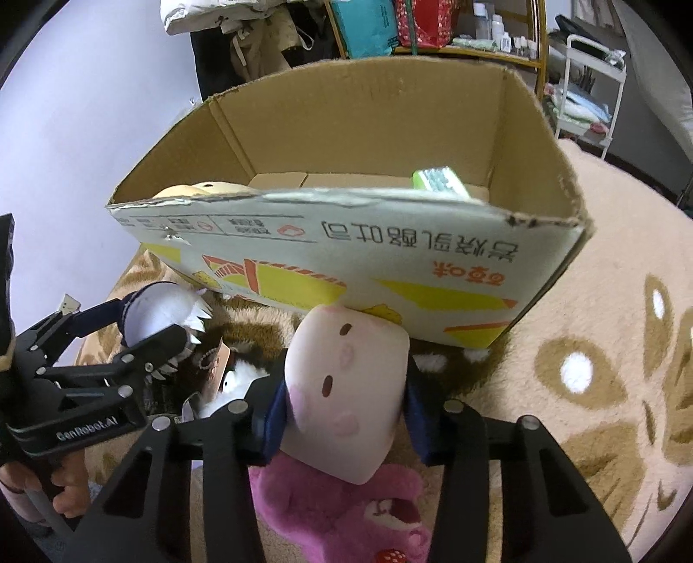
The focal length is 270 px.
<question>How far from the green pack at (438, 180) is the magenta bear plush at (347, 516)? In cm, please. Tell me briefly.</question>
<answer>It comes to 17.0 cm.</answer>
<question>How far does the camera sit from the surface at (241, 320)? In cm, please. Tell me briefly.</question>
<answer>The depth is 18.7 cm.</answer>
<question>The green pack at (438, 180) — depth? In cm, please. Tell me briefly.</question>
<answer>About 12.9 cm from the camera.</answer>
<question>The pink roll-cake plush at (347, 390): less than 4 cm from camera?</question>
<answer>No</answer>
